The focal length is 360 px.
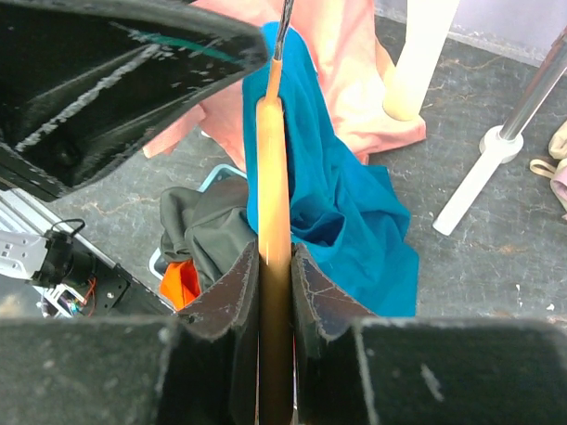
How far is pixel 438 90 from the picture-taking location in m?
0.659

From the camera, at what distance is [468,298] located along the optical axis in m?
0.539

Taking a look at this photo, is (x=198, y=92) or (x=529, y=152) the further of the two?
(x=529, y=152)

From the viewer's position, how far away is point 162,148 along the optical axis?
49.7cm

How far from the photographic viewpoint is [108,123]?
11.3cm

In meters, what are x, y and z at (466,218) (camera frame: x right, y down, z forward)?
(0.292, 0.010, 0.577)

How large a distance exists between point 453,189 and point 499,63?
265mm

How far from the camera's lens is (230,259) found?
0.425 metres

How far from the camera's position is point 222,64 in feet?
0.373

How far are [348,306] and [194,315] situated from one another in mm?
35

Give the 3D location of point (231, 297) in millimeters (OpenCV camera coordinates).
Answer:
(-13, 21, 90)

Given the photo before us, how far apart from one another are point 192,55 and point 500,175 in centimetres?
61.4

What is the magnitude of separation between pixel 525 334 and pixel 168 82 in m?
0.110

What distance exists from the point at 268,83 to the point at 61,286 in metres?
0.694

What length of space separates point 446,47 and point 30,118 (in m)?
0.755

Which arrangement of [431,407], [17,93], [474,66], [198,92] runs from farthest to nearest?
[474,66]
[198,92]
[17,93]
[431,407]

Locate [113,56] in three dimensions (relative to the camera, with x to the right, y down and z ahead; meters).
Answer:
(-0.046, -0.043, 0.098)

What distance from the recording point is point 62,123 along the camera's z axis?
10.4 centimetres

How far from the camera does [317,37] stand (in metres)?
0.528

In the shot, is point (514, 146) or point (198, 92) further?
point (514, 146)

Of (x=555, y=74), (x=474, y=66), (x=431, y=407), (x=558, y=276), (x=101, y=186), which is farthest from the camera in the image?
(x=101, y=186)

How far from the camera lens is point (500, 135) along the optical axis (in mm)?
563

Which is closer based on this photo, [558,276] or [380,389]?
[380,389]
